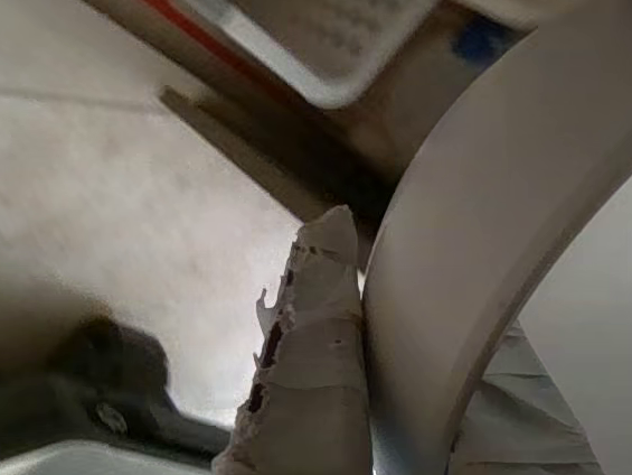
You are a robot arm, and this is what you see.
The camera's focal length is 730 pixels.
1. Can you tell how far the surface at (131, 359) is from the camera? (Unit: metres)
0.611 m
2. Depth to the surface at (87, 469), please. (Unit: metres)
0.468 m
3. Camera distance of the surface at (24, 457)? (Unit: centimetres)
44.3 cm
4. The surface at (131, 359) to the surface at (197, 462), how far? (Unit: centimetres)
13.0 cm
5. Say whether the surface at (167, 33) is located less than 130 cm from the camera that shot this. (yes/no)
yes
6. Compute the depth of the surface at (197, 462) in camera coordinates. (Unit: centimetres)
52.0 cm
